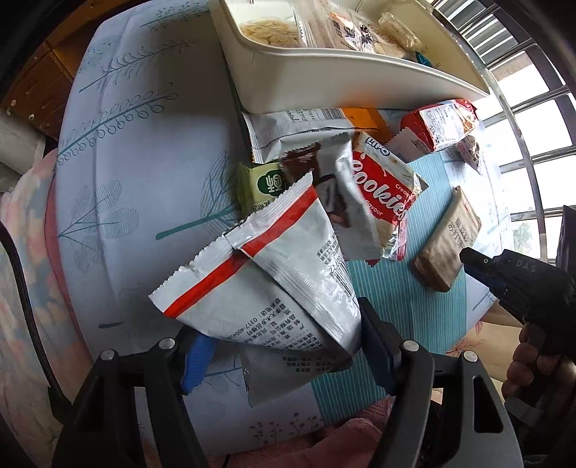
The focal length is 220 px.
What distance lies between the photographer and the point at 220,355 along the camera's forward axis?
0.156 m

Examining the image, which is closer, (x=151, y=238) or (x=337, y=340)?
(x=337, y=340)

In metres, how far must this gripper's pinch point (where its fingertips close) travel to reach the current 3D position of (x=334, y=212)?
0.062

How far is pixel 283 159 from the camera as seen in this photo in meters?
0.150

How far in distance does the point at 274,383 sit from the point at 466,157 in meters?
0.326

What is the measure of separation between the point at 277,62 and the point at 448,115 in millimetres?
169

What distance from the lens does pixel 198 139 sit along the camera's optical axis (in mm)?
156

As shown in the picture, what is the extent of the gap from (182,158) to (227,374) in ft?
0.589

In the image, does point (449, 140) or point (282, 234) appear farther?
point (449, 140)

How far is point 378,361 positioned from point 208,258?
8.0 cm

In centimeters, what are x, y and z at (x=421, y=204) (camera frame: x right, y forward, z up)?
(14.2, 20.0, 4.2)

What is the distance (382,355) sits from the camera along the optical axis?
71 millimetres

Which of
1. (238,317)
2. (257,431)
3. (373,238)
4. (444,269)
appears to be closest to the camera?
(238,317)

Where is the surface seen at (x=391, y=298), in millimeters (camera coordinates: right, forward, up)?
(100, 189, -52)

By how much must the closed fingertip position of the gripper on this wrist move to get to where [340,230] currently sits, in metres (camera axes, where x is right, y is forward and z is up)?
(0.034, 0.006, 0.044)

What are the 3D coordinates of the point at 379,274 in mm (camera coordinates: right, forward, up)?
(84, 186, -27)

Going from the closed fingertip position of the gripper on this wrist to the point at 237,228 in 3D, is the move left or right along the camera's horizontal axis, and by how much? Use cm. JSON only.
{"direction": "left", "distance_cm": 2.0}

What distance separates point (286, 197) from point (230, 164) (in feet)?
0.288

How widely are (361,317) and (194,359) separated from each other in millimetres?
75

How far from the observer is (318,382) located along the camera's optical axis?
17.2cm

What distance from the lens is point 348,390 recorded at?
17.9cm

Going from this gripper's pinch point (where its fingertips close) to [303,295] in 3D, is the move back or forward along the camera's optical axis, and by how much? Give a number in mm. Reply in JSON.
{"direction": "back", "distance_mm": 45}

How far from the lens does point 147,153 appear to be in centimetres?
14.7

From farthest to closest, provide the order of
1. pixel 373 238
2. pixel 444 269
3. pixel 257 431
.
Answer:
pixel 444 269 → pixel 257 431 → pixel 373 238

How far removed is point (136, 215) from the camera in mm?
145

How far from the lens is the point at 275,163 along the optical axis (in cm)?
15.0

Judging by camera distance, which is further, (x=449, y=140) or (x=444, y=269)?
(x=444, y=269)
